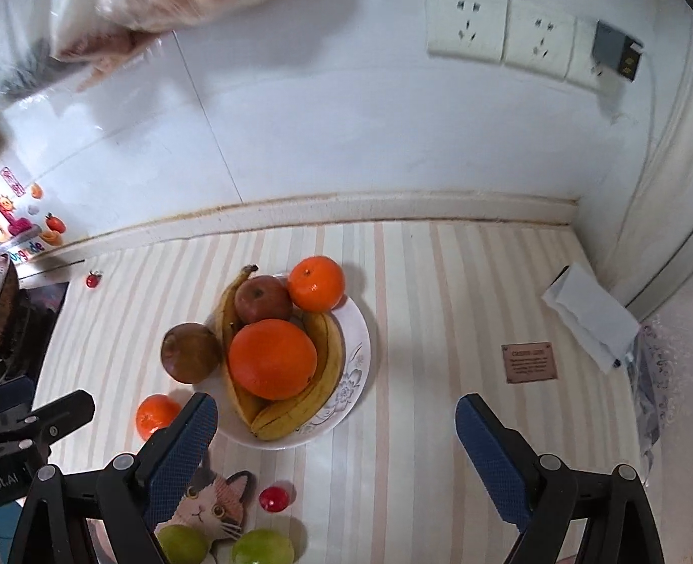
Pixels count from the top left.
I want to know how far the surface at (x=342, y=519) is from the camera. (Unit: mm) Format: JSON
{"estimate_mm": 245}
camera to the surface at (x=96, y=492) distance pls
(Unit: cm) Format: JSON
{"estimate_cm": 4.4}
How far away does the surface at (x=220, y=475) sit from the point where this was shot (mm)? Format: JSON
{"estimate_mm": 276}
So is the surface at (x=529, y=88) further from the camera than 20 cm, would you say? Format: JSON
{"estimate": true}
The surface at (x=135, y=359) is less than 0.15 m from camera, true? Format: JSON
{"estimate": false}
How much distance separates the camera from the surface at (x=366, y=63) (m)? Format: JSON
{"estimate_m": 0.280}
